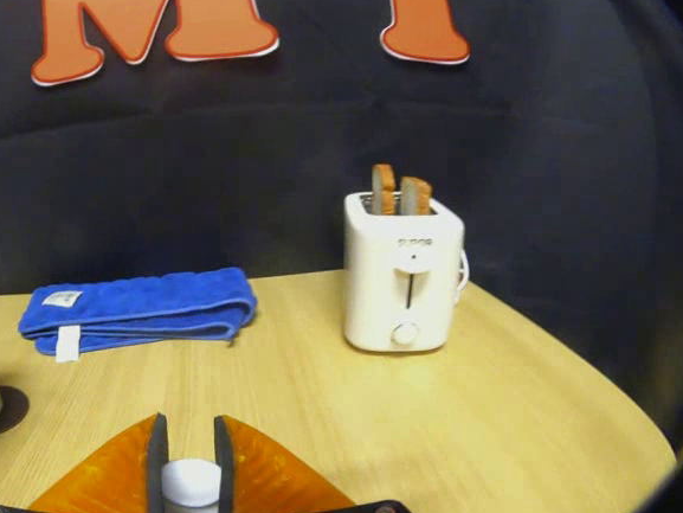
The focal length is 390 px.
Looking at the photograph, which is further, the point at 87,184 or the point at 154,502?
the point at 87,184

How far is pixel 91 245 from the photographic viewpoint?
53.3 centimetres

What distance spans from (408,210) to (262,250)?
0.28 meters

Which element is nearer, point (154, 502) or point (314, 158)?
point (154, 502)

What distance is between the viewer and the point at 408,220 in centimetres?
42.0

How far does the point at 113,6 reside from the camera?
0.38 m

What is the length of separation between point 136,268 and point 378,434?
49.8cm

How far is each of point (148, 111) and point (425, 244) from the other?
1.443 feet

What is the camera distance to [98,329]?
424mm

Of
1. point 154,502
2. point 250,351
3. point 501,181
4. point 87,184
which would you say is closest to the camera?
point 154,502

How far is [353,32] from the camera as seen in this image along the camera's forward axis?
0.53 m

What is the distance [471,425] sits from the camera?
325 mm

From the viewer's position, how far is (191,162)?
537 millimetres

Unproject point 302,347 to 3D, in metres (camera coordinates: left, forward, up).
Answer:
(0.044, 0.466, -0.128)

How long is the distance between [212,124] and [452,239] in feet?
1.27

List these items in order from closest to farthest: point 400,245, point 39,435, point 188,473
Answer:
point 188,473
point 39,435
point 400,245

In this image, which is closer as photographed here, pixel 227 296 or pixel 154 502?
pixel 154 502

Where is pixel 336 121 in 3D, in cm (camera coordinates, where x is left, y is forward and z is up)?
(-0.6, 58.6, 24.2)

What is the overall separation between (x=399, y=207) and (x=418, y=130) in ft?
0.71

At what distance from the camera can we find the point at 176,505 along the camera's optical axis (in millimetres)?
82

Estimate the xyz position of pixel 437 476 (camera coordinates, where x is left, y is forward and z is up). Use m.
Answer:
(-0.102, 0.262, -0.196)

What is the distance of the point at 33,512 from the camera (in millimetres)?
48

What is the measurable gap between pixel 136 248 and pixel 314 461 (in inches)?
19.01
